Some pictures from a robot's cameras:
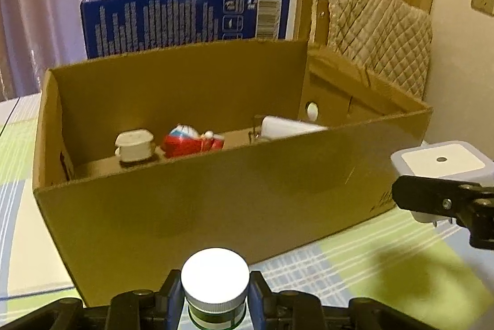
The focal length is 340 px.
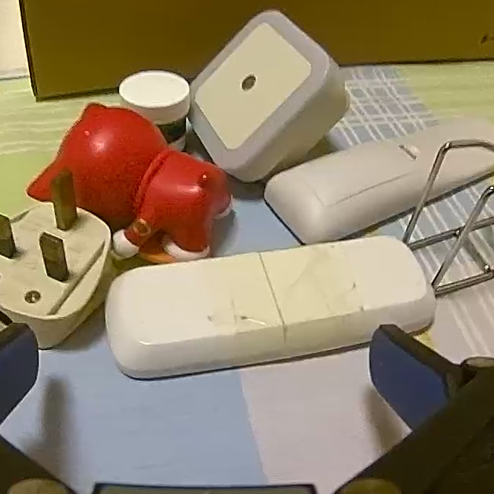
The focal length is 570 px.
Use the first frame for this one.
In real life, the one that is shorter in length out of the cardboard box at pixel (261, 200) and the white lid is the white lid.
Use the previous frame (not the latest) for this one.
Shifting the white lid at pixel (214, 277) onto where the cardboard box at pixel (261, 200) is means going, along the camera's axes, 3 centimeters to the right, 3 centimeters up and 9 centimeters forward.
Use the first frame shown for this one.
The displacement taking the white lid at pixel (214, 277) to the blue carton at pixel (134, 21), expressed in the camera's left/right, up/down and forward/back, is 10 centimeters to the left, 25 centimeters up and 23 centimeters forward.
